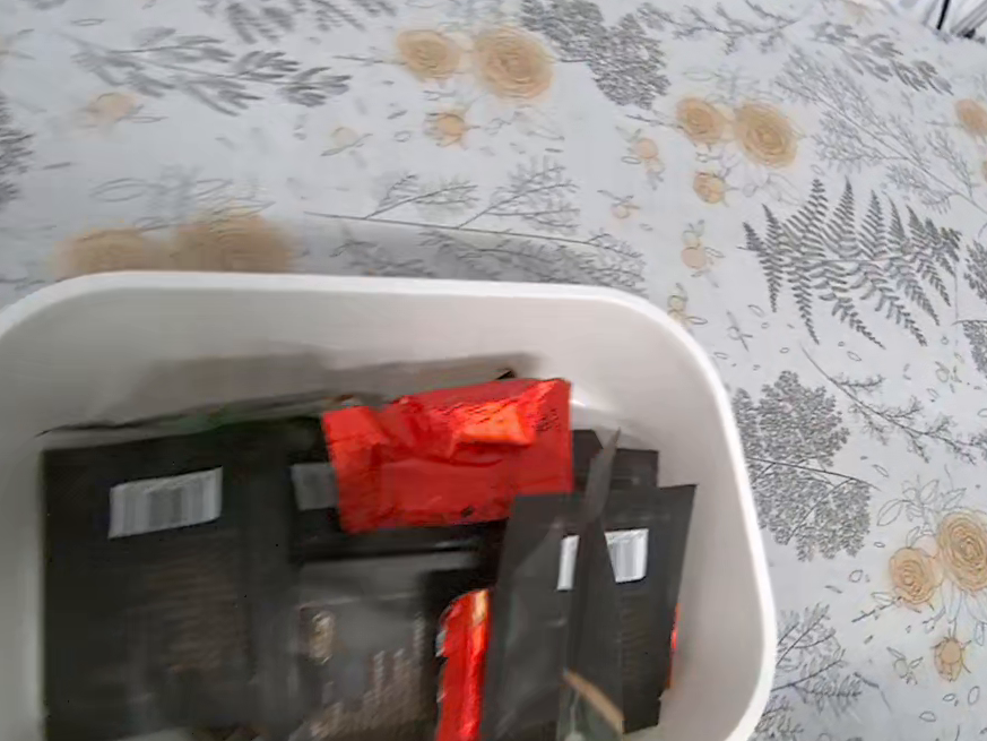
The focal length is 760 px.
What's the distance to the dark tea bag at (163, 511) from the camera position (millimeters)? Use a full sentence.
The dark tea bag at (163, 511) appears at a camera distance of 243 mm.
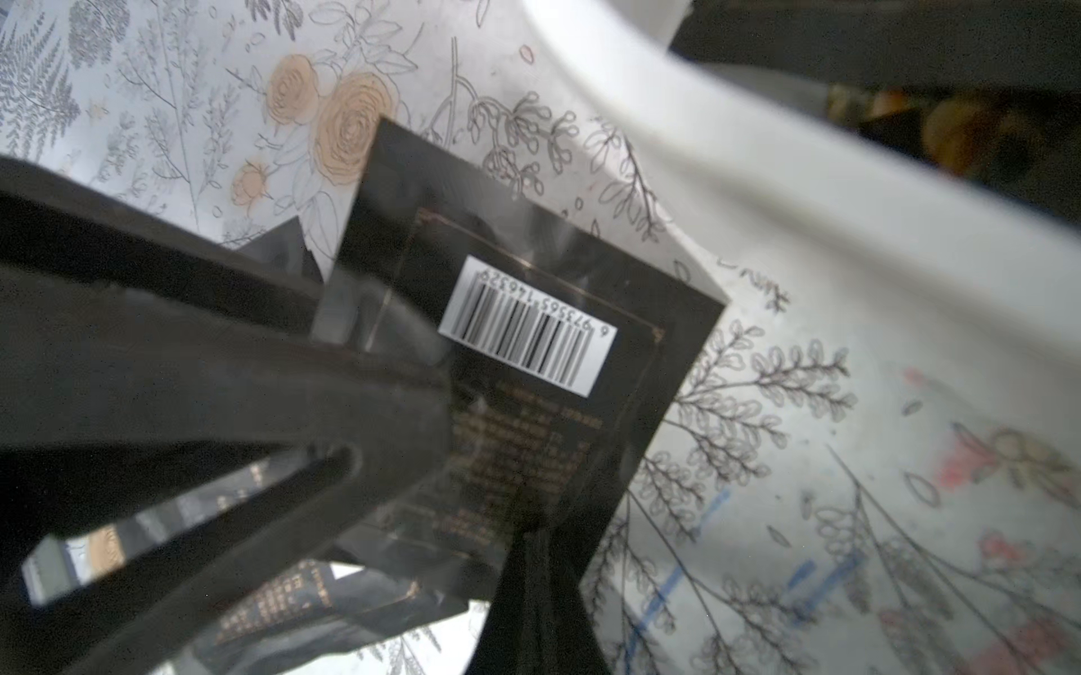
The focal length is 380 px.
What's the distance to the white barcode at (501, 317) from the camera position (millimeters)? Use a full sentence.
The white barcode at (501, 317) appears at a camera distance of 77 mm.
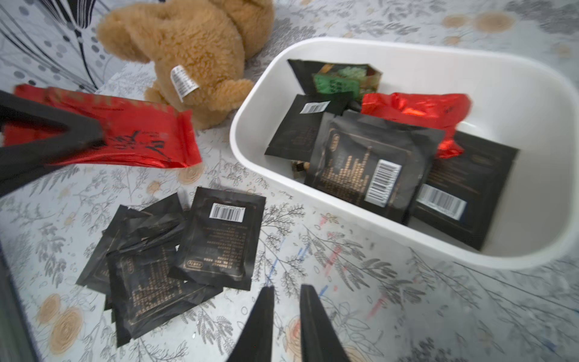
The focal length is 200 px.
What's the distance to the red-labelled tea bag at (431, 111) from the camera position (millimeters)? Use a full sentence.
The red-labelled tea bag at (431, 111) appears at a camera distance of 170 mm.
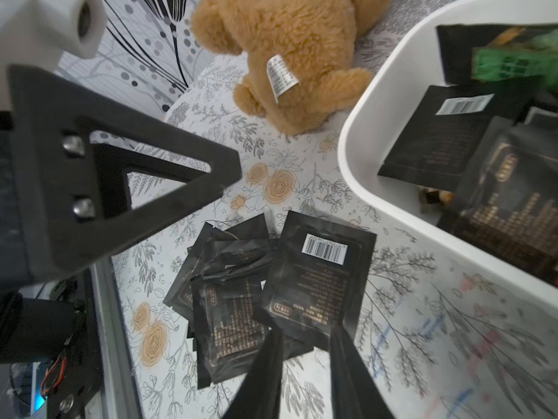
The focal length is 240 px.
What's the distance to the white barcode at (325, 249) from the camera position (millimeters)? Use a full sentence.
The white barcode at (325, 249) appears at a camera distance of 201 mm.
